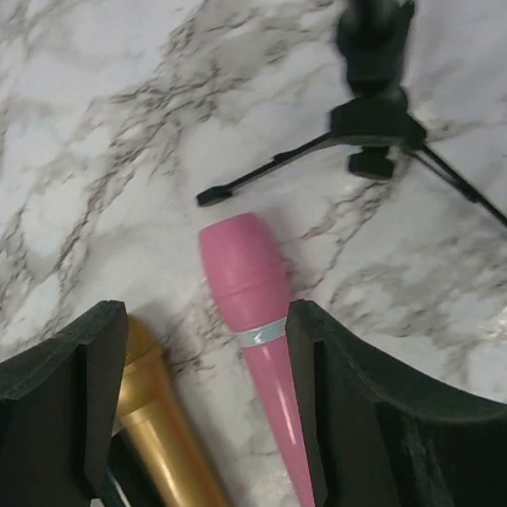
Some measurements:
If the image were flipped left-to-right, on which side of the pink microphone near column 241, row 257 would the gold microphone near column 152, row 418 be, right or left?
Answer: right
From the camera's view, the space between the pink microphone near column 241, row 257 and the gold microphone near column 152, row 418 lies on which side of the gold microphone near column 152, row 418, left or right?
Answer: right
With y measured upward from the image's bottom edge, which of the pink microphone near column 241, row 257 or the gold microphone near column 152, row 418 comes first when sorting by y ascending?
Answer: the gold microphone
